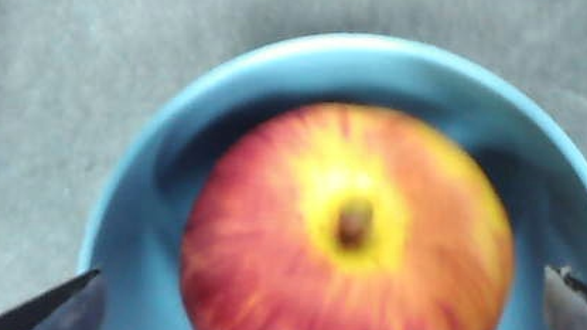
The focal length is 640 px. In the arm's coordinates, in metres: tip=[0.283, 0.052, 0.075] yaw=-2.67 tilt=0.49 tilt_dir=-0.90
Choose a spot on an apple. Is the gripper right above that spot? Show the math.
Apple: pixel (348, 265)
Spot straight below the gripper: (333, 286)
Offset right in the picture ≈ 0.004 m
Offset up in the picture ≈ 0.005 m
Picture right, in the arm's axes = (cos(yaw), sin(yaw)) = (cos(-2.67), sin(-2.67)) = (-0.891, -0.454)
Picture up, in the arm's axes = (-sin(yaw), cos(yaw)) = (0.454, -0.891)
Move = offset right × picture right + offset up × picture up = 0.004 × (-0.891, -0.454) + 0.005 × (0.454, -0.891) = (-0.001, -0.006) m
Target = tip + move = (0.283, 0.052) + (-0.001, -0.006) = (0.282, 0.046) m
Distance to move = √((-0.001)² + (-0.006)²) = 0.006 m
Lined up (within 0.02 m)? 0.006 < 0.02, so yes
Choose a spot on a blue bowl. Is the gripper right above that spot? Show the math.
Blue bowl: pixel (152, 208)
Spot straight below the gripper: (333, 286)
Offset right in the picture ≈ -0.048 m
Offset up in the picture ≈ 0.016 m
Picture right, in the arm's axes = (cos(yaw), sin(yaw)) = (cos(-2.67), sin(-2.67)) = (-0.891, -0.454)
Picture up, in the arm's axes = (-sin(yaw), cos(yaw)) = (0.454, -0.891)
Move = offset right × picture right + offset up × picture up = -0.048 × (-0.891, -0.454) + 0.016 × (0.454, -0.891) = (0.050, 0.008) m
Target = tip + move = (0.283, 0.052) + (0.050, 0.008) = (0.333, 0.060) m
Distance to move = √(0.050² + 0.008²) = 0.051 m
Lined up (within 0.02 m)? 0.051 ≥ 0.02, so no
